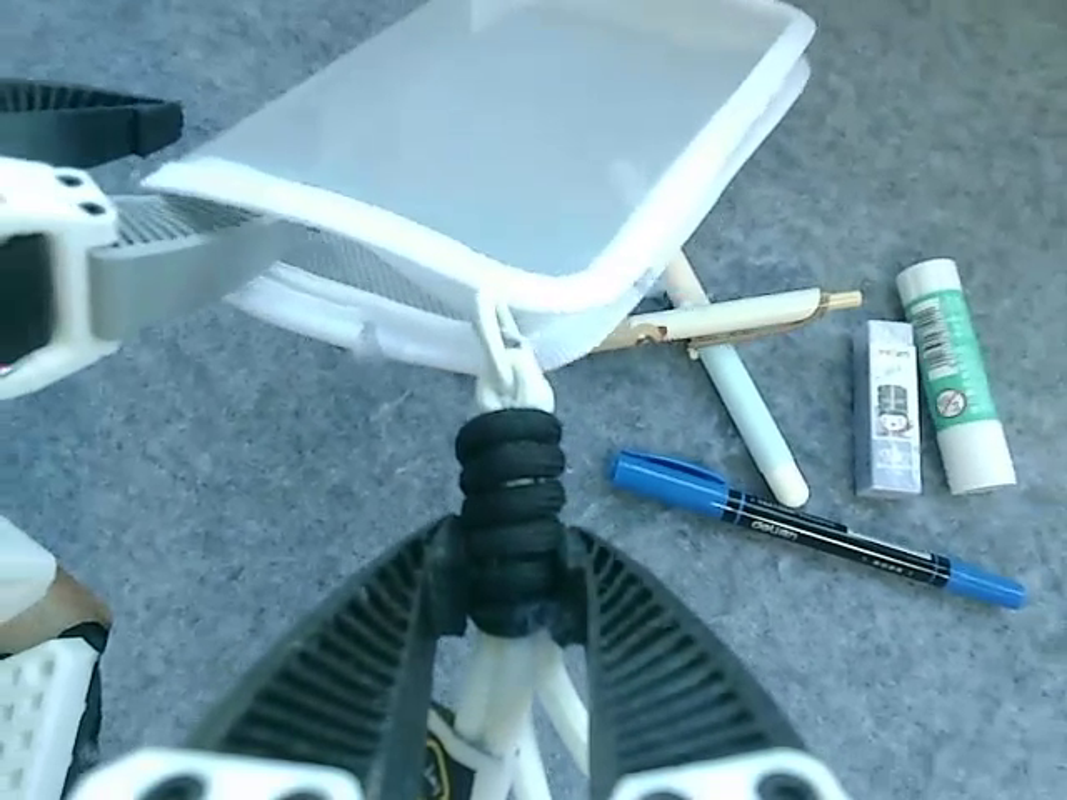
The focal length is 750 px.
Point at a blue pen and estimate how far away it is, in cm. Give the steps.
Position in the image: (817, 537)
Edge pixels: (611, 463), (1024, 589)
Span in pixels = √((1024 − 611)² + (589 − 463)²) = 432 px
Actual span ≈ 13.9 cm
Distance from the camera = focal length × actual span / span in pixels = 750 × 13.9 / 432 = 24.1 cm
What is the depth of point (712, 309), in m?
0.260
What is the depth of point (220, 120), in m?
0.305
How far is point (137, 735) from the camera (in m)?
0.241
